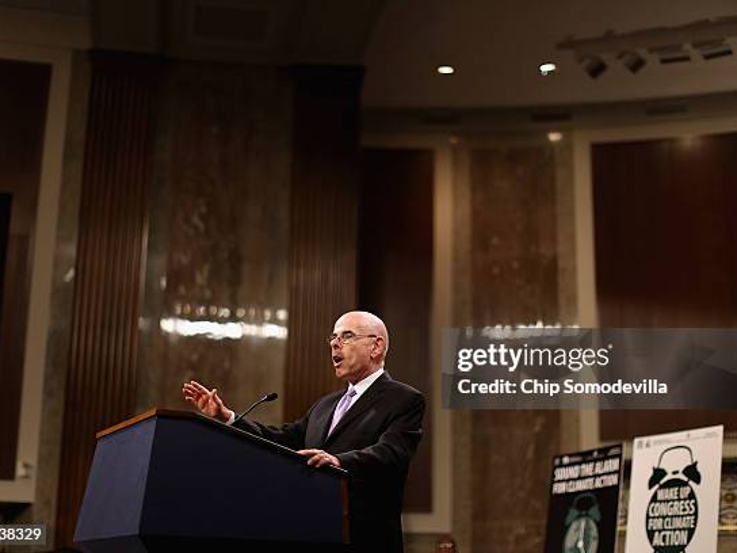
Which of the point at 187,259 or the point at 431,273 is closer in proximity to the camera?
the point at 187,259

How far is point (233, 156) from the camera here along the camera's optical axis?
596 inches

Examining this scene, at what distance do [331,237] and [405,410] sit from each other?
796cm

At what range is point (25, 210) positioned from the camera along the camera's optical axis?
14.6m

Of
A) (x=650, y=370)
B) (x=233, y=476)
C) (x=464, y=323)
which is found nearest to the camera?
(x=233, y=476)

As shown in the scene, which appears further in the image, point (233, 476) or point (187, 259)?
point (187, 259)

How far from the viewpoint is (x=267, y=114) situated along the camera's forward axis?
50.5 ft

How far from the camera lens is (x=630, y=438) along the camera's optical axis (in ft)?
53.3

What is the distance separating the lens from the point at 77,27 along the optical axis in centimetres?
1514

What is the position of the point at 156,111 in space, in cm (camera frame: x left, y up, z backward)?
(150, 117, -1509)

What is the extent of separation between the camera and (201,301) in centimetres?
1458

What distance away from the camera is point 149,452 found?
5532mm

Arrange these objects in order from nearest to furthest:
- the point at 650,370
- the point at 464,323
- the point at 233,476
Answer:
the point at 233,476 → the point at 650,370 → the point at 464,323

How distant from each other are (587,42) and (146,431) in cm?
1068

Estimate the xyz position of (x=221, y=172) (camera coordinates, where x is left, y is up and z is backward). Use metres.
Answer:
(1.04, 0.73, -15.06)

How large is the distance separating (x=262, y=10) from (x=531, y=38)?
7.93 ft

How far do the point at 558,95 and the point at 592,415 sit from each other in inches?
106

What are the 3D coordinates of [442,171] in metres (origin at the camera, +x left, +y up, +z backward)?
(-0.62, 0.88, -17.87)

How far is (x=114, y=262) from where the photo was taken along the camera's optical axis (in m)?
14.4

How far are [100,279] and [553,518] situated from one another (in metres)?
3.43

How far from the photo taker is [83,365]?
14.0m

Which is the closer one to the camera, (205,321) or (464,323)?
(205,321)

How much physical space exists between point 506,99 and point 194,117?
3.35 metres
